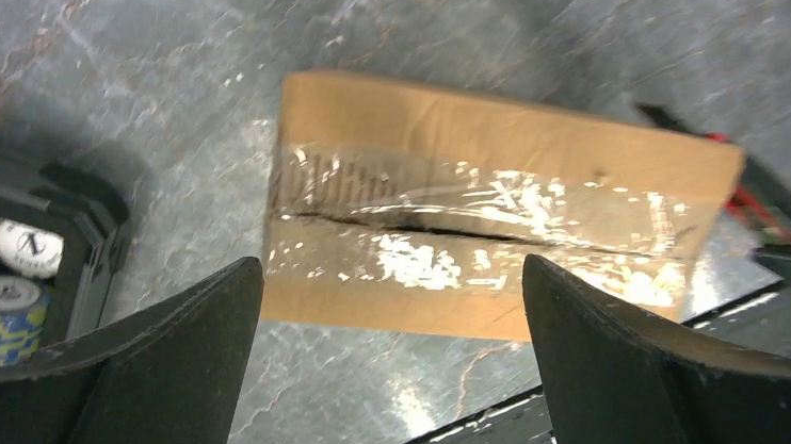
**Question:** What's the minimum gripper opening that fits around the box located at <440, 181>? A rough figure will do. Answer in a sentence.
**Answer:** The box located at <440, 181> measures 97 millimeters across.

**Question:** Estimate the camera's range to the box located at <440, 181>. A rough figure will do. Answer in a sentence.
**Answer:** Looking through the camera, the box located at <440, 181> is about 166 millimeters away.

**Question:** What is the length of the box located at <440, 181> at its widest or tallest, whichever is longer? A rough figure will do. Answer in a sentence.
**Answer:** The object referred to as the box located at <440, 181> is roughly 169 millimeters long.

